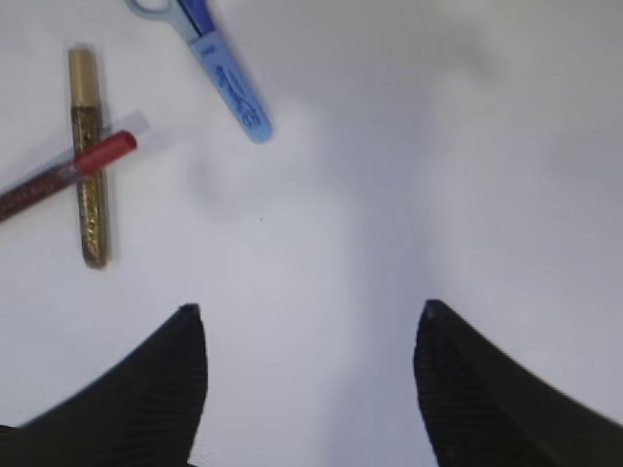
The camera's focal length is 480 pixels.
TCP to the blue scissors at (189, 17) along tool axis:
7.6 in.
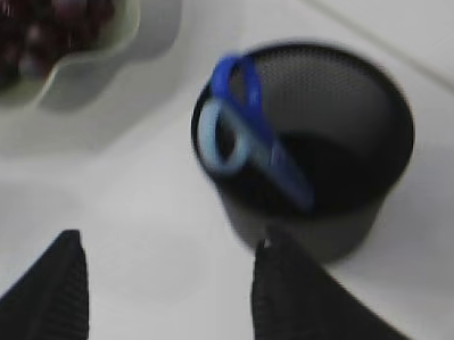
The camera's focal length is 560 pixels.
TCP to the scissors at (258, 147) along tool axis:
4.7 in.
